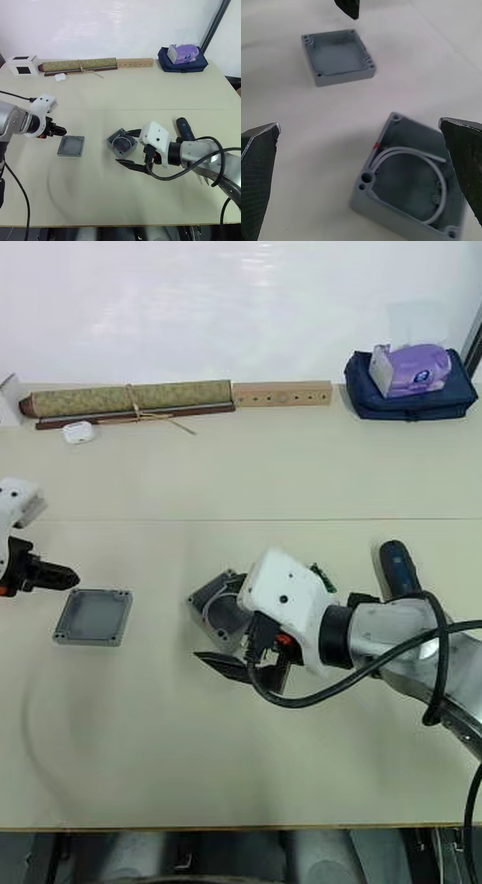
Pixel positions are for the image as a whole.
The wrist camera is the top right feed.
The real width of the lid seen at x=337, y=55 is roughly 2.9 inches.
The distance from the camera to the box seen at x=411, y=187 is 7.4 inches.
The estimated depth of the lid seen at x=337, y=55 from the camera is 10.8 inches.
